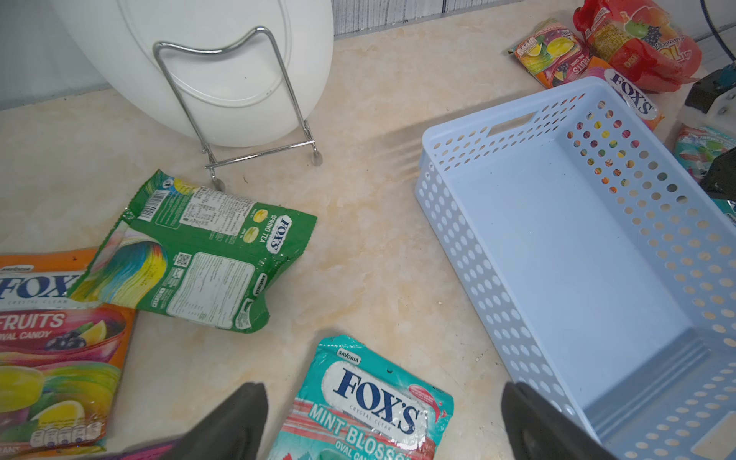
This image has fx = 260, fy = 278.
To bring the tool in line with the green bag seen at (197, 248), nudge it left.
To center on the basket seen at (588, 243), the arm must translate right.
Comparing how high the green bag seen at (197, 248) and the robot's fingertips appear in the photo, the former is higher.
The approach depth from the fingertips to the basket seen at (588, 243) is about 218 millimeters.
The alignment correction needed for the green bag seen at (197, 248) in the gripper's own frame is 172 millimeters left and 28 millimeters down.
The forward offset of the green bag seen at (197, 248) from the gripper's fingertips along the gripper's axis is 157 millimeters.
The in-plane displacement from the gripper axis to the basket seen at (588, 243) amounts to 258 millimeters right and 53 millimeters down.
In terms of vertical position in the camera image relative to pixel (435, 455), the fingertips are further up.
